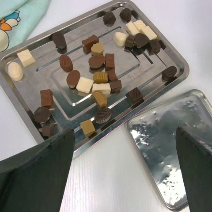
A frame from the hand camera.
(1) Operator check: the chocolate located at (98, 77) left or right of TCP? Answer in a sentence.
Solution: Relative to my fingers, the chocolate located at (98, 77) is on my left.
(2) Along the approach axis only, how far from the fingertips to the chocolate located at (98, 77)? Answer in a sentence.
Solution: Ignoring sideways offset, the chocolate located at (98, 77) is ahead of the fingertips along the approach axis by 7.9 in.
